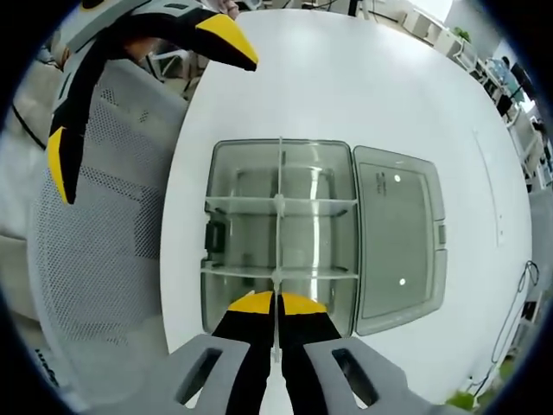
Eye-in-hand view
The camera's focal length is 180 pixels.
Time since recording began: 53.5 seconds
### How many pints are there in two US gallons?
16 pints

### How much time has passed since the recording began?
53.5 seconds have passed since the recording began.

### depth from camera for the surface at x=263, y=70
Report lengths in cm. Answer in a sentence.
The z-distance from the camera to the surface at x=263, y=70 is 22.0 cm.

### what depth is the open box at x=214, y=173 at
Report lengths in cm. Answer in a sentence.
From the lens, the open box at x=214, y=173 is about 13.9 cm away.

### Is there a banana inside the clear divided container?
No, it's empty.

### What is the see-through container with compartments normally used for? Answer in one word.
Storage

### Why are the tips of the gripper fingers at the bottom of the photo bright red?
The tips of those gripper fingers are yellow, not red.

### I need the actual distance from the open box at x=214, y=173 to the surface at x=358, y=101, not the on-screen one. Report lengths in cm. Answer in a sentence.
The real-world distance between the open box at x=214, y=173 and the surface at x=358, y=101 is approximately 21.0 cm.

